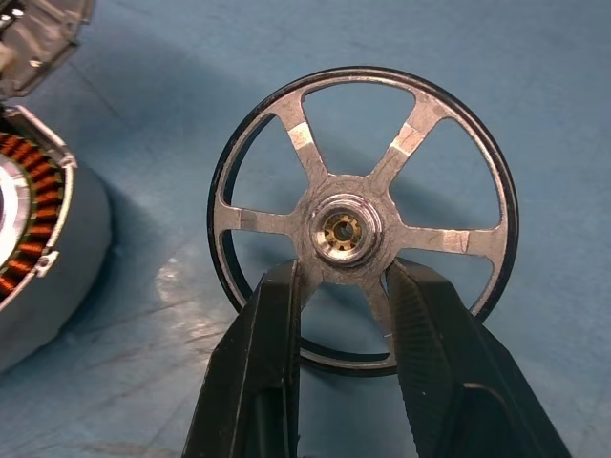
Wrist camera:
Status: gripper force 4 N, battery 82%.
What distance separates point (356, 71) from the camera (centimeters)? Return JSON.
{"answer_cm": 9.4}
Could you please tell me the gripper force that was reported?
The reported gripper force is 4 N.
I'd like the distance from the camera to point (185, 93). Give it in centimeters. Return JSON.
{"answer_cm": 18.0}
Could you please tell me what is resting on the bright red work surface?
The surface is actually blue; metal parts rest on it.
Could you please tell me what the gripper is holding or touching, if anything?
The gripper's two dark fingers are at the lower part of a spoked metal wheel, and they appear to be touching or about to grasp it.
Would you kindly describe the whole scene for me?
A metal wheel with spokes and a dark rim lies on a blue surface, with two black gripper fingers reaching in from the bottom. At the left edge is a partly visible round grey part with copper-coloured windings inside. Another metal piece is partly visible in the upper left corner.
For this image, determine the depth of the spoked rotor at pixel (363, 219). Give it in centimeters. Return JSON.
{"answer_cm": 9.3}
